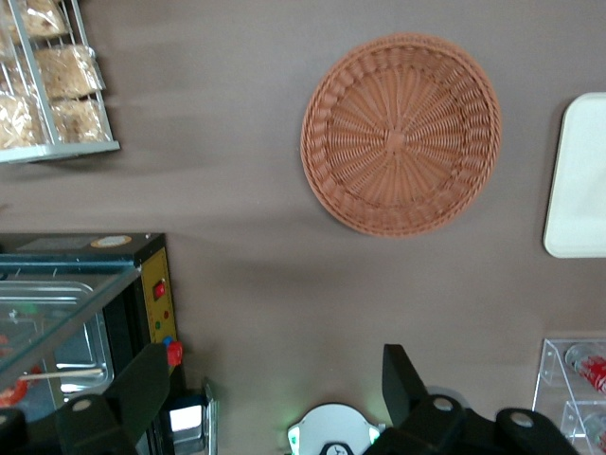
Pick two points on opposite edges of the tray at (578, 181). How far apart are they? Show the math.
True size ≈ 26.4 cm
Edge pixels: (574, 100), (574, 258)
Apparent size = 258 − 100 = 158 px
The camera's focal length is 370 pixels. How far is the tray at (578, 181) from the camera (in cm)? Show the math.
Distance from the camera = focal length × true size / apparent size = 370 × 26.4 / 158 = 61.8 cm
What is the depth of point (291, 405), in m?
0.746
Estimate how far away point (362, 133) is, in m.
0.583
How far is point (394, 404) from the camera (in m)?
0.128
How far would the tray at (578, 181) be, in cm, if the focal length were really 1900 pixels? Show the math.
Distance from the camera = focal length × true size / apparent size = 1900 × 26.4 / 158 = 317.5 cm
